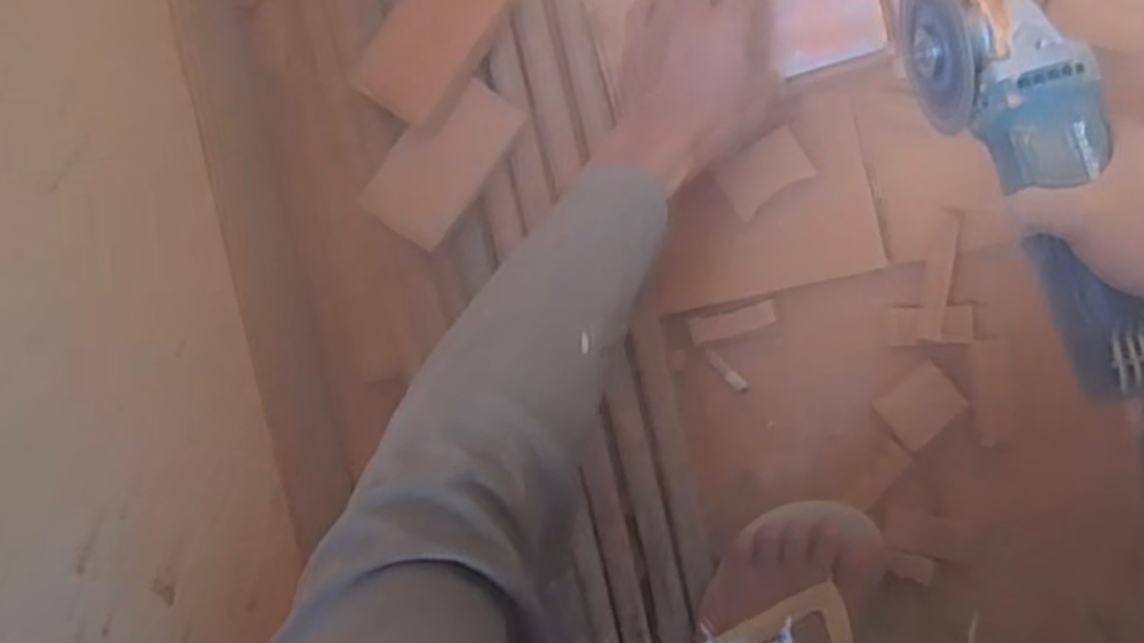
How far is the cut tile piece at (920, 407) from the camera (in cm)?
62.8
